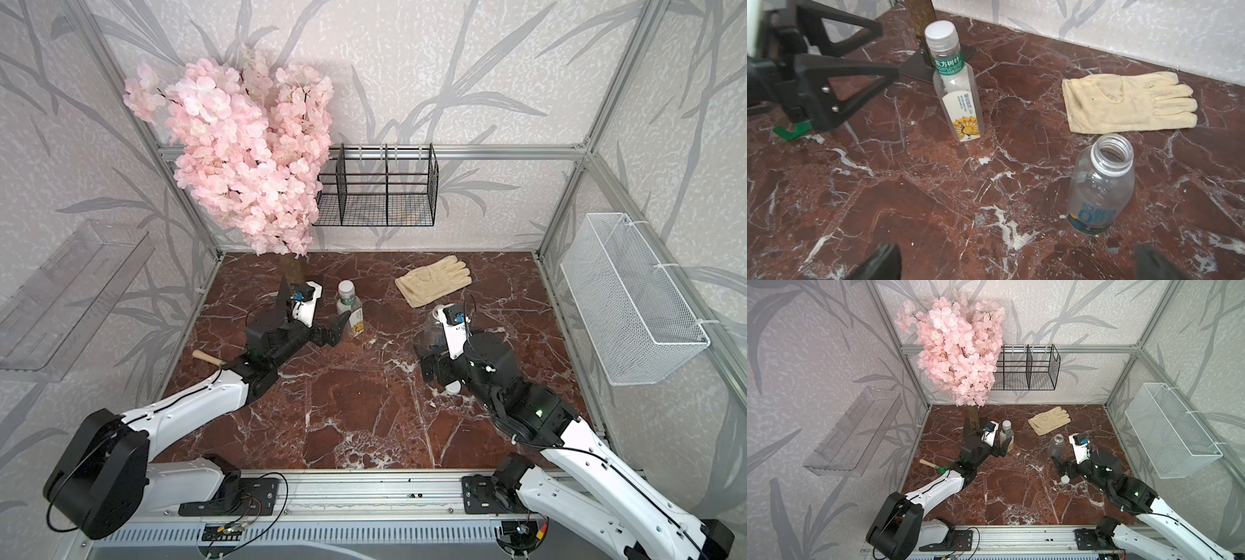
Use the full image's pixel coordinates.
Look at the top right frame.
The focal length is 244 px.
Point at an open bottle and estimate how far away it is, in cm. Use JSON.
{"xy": [1101, 190], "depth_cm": 26.1}
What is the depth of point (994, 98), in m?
0.522
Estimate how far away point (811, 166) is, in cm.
44.3
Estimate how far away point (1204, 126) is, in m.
0.450
